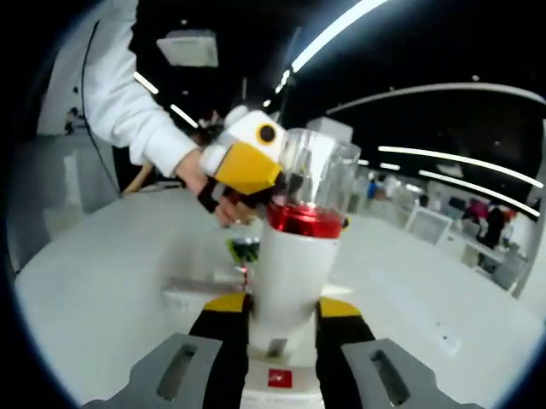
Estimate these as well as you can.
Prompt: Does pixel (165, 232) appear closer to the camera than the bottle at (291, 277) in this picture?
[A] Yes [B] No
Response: B

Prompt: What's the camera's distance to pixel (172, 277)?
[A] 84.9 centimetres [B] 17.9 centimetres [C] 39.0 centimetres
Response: B

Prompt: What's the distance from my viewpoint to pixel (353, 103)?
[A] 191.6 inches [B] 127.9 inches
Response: B

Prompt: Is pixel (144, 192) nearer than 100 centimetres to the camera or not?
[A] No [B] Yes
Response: B

